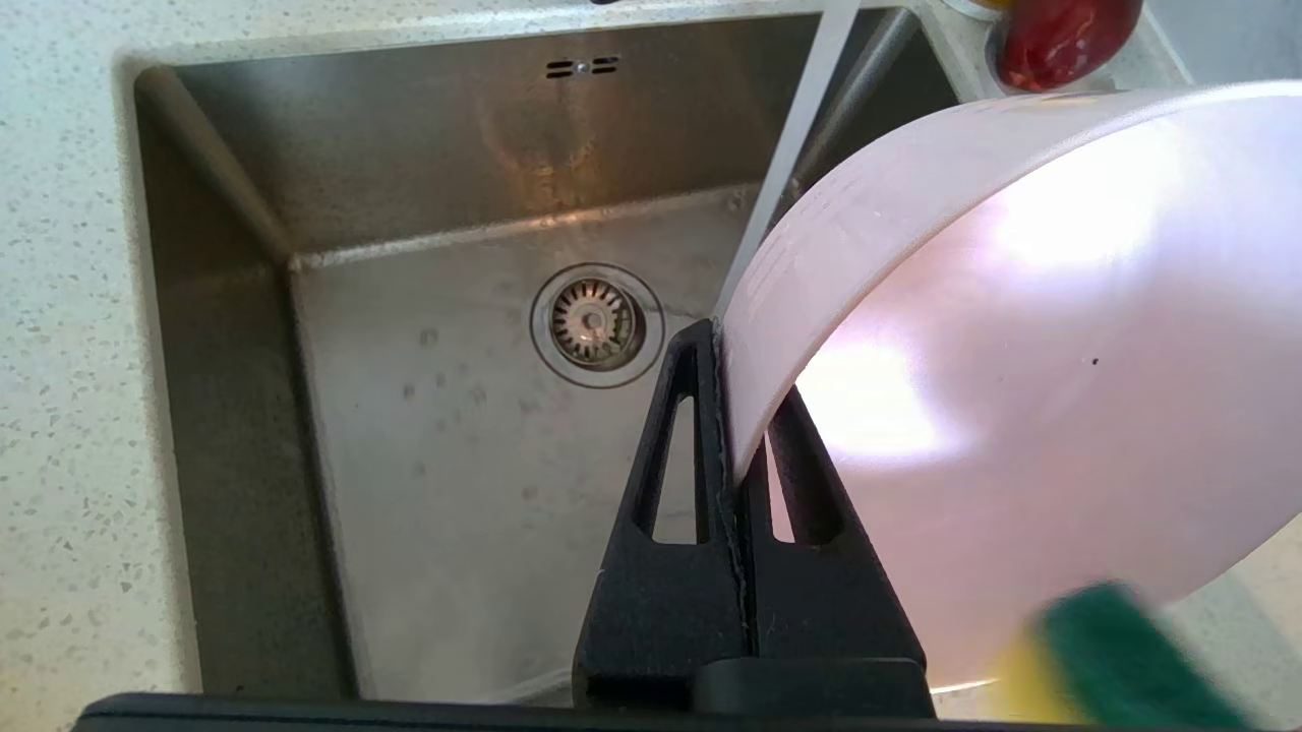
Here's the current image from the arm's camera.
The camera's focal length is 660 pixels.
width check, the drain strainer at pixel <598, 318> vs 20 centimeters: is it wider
nope
